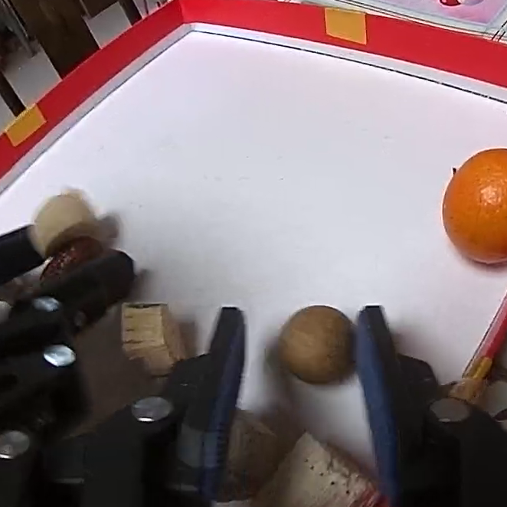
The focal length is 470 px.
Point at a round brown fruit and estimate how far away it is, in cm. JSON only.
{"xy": [317, 336], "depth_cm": 12.2}
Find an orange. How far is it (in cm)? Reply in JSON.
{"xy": [495, 201], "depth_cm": 12.3}
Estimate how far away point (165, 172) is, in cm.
21.0
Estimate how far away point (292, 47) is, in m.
0.254
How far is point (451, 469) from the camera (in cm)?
6.6
